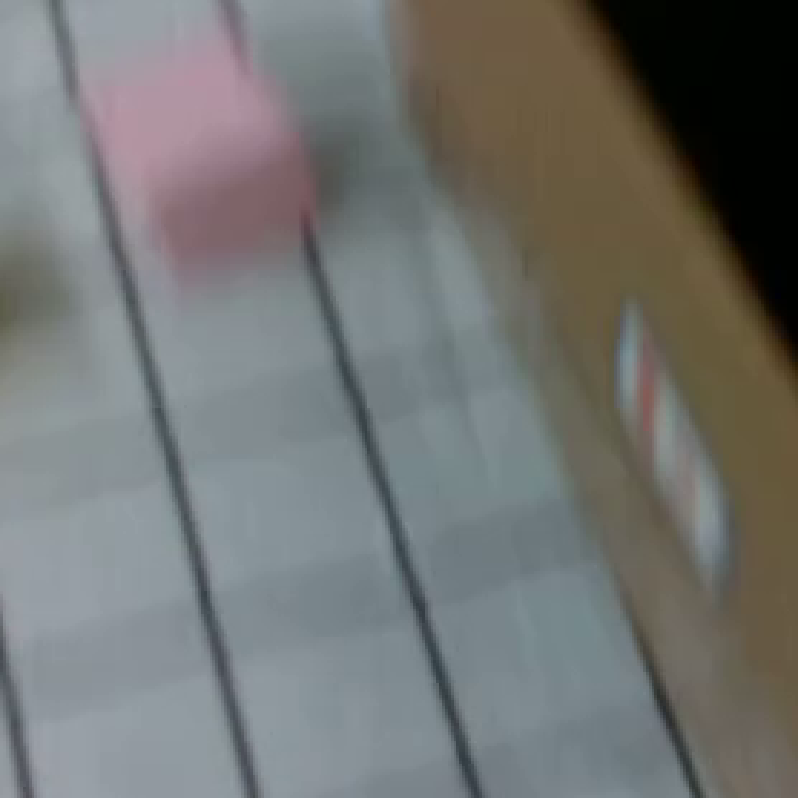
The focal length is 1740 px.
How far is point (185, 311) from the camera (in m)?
0.371
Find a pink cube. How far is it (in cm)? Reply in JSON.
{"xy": [196, 136], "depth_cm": 34.6}
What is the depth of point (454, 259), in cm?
37.6
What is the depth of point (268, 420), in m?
0.359
